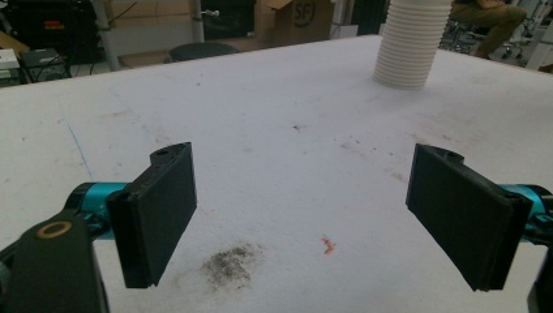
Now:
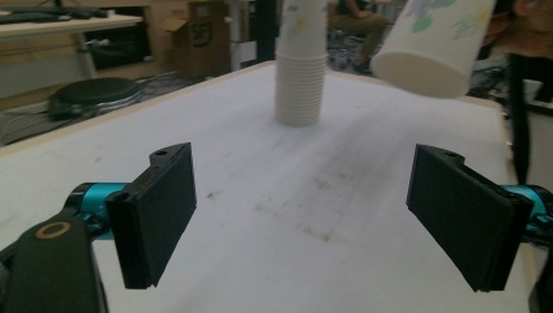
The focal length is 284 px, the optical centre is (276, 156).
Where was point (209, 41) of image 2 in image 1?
[310, 21]
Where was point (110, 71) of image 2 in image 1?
[215, 40]
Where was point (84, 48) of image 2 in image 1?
[198, 17]
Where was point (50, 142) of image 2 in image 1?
[162, 67]
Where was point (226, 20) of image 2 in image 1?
[332, 0]
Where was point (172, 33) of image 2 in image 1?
[277, 11]
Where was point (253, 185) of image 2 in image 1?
[342, 127]
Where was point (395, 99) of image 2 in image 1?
[527, 82]
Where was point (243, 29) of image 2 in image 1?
[346, 13]
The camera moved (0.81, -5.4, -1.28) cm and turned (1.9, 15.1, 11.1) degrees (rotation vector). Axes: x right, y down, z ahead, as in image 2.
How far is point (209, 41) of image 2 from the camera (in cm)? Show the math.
In image 1: (310, 21)
Lens distortion: small
Without the rotation = (310, 21) rotated by (-1.9, -15.1, -11.1) degrees = (209, 34)
Shift in y = 34 − 41 = -7 px, too small to triangulate
Depth by eye ≈ 251.8 cm
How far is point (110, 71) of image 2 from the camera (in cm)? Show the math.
In image 1: (215, 40)
Lens distortion: small
Without the rotation = (215, 40) rotated by (-1.9, -15.1, -11.1) degrees = (108, 62)
Shift in y = 62 − 71 = -9 px, too small to triangulate
Depth by eye ≈ 238.1 cm
